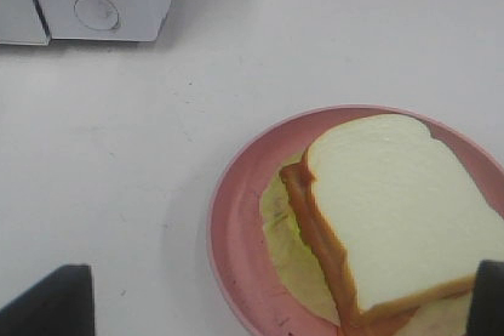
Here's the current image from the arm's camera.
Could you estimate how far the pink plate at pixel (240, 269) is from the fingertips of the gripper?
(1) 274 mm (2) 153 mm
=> 1
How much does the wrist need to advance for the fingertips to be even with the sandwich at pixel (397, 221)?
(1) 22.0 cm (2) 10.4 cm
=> 1
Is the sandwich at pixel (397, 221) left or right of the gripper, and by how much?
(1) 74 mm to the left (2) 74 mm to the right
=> 2
